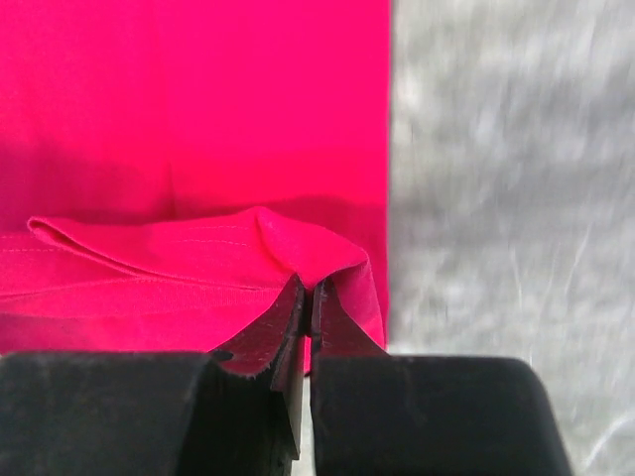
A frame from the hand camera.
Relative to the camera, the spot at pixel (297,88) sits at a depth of 17.7 cm.
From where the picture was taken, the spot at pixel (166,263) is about 15.3 cm away.
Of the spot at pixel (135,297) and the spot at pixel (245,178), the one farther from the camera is the spot at pixel (245,178).
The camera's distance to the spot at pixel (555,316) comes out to 21.4 cm.
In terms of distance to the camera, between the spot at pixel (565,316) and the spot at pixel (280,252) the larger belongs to the spot at pixel (565,316).
